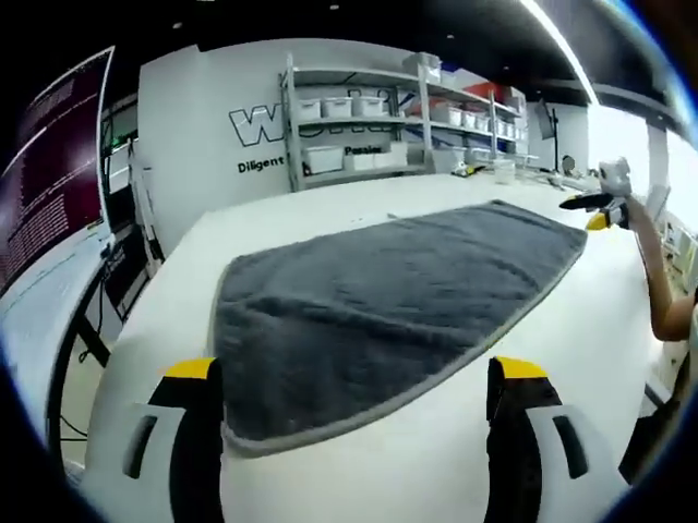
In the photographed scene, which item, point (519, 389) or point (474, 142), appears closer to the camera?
point (519, 389)

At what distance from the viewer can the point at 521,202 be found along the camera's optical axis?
630 mm

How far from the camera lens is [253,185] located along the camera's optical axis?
2349 mm

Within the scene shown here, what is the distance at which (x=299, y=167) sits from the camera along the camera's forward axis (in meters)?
1.952

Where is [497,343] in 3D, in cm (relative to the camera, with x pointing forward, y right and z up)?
(16.8, 12.9, -7.3)

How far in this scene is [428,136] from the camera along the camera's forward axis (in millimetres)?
2282

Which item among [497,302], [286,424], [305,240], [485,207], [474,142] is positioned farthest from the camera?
[474,142]

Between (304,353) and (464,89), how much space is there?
15.639 ft

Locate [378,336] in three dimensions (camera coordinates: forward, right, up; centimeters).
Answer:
(19.4, 2.2, -6.5)

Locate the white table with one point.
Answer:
(458, 459)

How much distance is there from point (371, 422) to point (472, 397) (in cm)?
7.4

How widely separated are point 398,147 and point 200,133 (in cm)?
229.2

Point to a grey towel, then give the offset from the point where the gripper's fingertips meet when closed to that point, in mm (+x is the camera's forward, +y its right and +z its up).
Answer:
(383, 295), offset (122, 34, 14)

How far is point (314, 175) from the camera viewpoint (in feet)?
7.033

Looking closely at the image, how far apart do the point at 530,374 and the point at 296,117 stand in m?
2.174

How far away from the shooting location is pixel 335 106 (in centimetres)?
195.6

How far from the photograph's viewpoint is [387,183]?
984 millimetres

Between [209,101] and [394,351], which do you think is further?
[209,101]

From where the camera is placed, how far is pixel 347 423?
0.411ft
